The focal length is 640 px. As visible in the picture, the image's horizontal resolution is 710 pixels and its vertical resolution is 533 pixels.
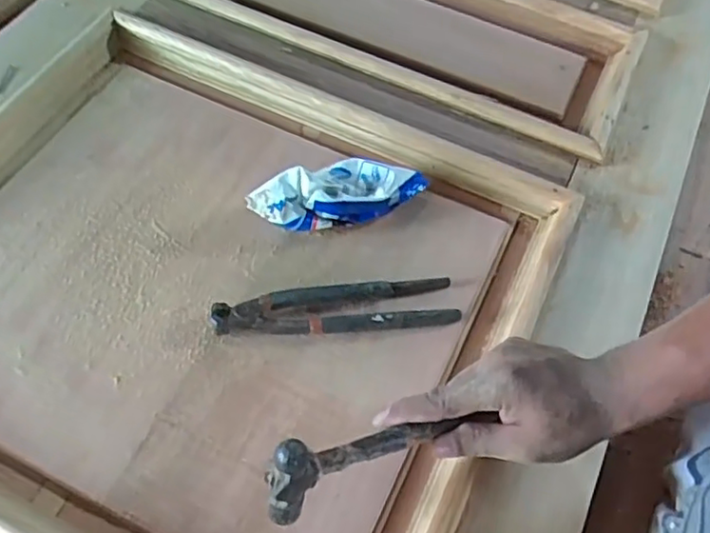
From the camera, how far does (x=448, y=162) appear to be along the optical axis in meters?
0.680

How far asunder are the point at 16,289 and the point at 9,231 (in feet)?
0.238

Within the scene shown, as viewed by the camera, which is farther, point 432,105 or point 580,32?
point 580,32

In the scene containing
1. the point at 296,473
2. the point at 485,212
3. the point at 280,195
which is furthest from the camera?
the point at 485,212

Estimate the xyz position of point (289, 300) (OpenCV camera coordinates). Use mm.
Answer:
(-59, 30, 579)

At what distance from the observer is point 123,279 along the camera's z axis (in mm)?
599

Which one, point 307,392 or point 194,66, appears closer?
point 307,392

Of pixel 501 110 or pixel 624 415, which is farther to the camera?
pixel 501 110

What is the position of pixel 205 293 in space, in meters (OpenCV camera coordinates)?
(-0.139, 0.025, 0.598)

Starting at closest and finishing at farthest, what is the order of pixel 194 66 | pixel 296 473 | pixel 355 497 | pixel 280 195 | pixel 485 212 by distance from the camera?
pixel 296 473, pixel 355 497, pixel 280 195, pixel 485 212, pixel 194 66

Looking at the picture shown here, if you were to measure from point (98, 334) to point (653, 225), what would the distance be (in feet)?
1.793

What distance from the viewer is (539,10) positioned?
0.815 meters

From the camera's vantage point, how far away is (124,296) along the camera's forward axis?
1.936ft

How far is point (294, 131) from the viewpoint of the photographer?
726 mm

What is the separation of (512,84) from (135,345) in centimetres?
54.5

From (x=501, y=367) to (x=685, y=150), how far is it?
1.372 ft

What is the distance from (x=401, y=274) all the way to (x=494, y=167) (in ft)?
0.517

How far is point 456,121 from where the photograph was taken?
70.3cm

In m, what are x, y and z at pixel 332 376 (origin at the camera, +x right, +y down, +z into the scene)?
(-0.020, 0.096, 0.563)

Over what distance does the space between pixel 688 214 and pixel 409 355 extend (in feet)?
1.390

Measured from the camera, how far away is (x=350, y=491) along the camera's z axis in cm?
51.7

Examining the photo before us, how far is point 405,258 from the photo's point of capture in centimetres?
62.7

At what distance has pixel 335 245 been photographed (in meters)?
0.636
